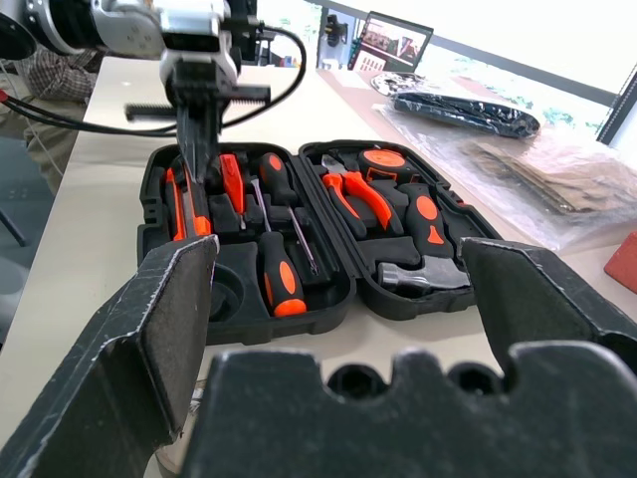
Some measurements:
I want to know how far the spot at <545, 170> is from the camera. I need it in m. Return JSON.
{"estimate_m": 0.474}

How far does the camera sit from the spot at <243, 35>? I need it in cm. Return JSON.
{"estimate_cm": 29.7}

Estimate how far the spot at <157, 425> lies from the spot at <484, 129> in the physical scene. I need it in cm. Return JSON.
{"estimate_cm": 61.8}

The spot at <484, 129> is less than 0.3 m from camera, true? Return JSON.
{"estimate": false}

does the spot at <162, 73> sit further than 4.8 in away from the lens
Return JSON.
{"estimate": true}

